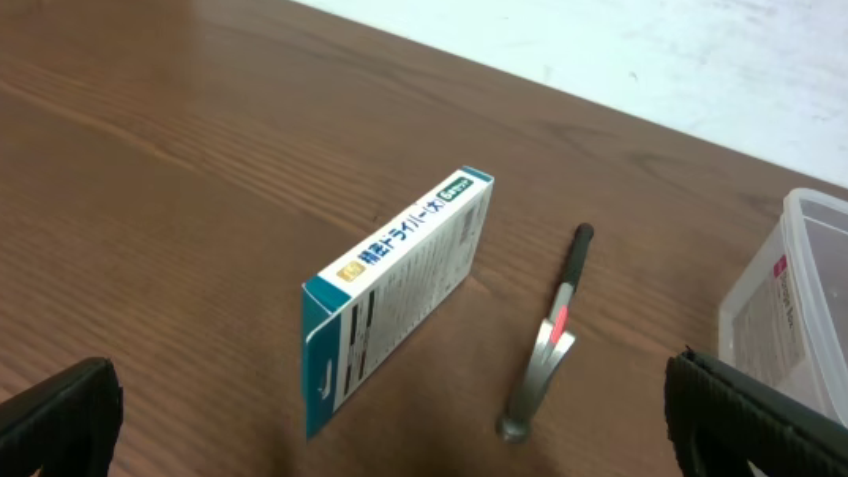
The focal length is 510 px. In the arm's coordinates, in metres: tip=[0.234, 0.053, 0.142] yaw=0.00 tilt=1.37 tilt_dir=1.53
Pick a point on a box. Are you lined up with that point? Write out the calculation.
Box: pixel (384, 285)
Spot straight below the gripper: below the picture
Gap right in the picture ≈ 0.006 m
Gap up in the picture ≈ 0.101 m
Picture right, in the arm's axes = (cos(yaw), sin(yaw)) = (cos(0.00), sin(0.00)) = (1.000, 0.000)
Picture up, in the arm's axes = (-sin(yaw), cos(yaw)) = (0.000, 1.000)
Move = gap right × picture right + gap up × picture up = 0.006 × (1.000, 0.000) + 0.101 × (0.000, 1.000) = (0.006, 0.101) m
Target = tip + move = (0.234, 0.053) + (0.006, 0.101) = (0.240, 0.154) m
Length of the move = √(0.006² + 0.101²) = 0.101 m
Lined up (within 0.02 m)? 0.101 ≥ 0.02, so no
